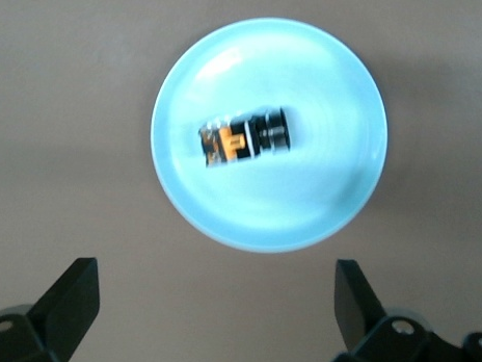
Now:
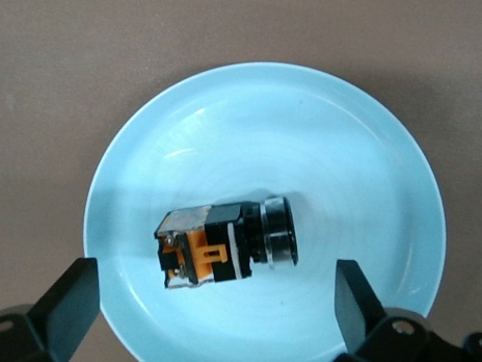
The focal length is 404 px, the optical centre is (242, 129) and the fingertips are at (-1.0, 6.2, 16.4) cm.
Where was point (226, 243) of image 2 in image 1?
[244, 134]
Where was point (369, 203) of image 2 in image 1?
[338, 111]
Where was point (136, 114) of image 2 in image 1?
[181, 58]
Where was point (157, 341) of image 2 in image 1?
[200, 207]
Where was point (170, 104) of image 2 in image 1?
[204, 50]
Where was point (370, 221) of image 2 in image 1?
[339, 124]
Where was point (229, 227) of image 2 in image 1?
[245, 124]
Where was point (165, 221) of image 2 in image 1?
[204, 127]
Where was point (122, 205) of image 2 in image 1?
[173, 122]
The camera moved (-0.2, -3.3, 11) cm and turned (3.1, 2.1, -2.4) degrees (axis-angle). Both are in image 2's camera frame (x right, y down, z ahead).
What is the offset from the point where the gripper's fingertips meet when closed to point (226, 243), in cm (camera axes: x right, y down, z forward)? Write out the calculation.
Match in image 1: (244, 134)
Lens distortion: small
Corrected for the turn = (244, 134) rotated by (-3.1, -2.1, 2.4) degrees = (229, 156)
Parallax in y = 156 − 243 = -87 px
Pixels from centre = 156 − 129 = 27 px
Depth = (focal length × move down − pixels from centre × move ahead) / parallax = (404 × (-3.3) − 27 × 11) / (-87) = (-1333.2 − 297) / (-87) = -1630.2 / (-87) = 18.7 cm
Right of the camera = (x − centre x) × depth / focal length = (226 − 242) × 18.7 / 404 = -0.7 cm
Down from the camera = (y − centre y) × depth / focal length = (243 − 129) × 18.7 / 404 = 5.3 cm
From the fingertips = (right, down, depth) − fingertips = (-0.7, 5.3, 18.7) − (-1.0, 6.2, 16.4) = (0.3, -0.9, 2.3) cm
Between the fingers? no
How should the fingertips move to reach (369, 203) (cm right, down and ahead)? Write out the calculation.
Match in image 1: (338, 111)
Lens distortion: small
Corrected for the turn = (338, 111) rotated by (-3.1, -2.1, 2.4) degrees = (323, 137)
Parallax in y = 137 − 203 = -66 px
Pixels from centre = 137 − 129 = 8 px
Depth = (focal length × move down − pixels from centre × move ahead) / parallax = (404 × (-3.3) − 8 × 11) / (-66) = (-1333.2 − 88) / (-66) = -1421.2 / (-66) = 21.5 cm
Right of the camera = (x − centre x) × depth / focal length = (369 − 242) × 21.5 / 404 = 6.8 cm
Down from the camera = (y − centre y) × depth / focal length = (203 − 129) × 21.5 / 404 = 3.9 cm
From the fingertips = (right, down, depth) − fingertips = (6.8, 3.9, 21.5) − (-1.0, 6.2, 16.4) = (7.8, -2.3, 5.1) cm
Between the fingers? no
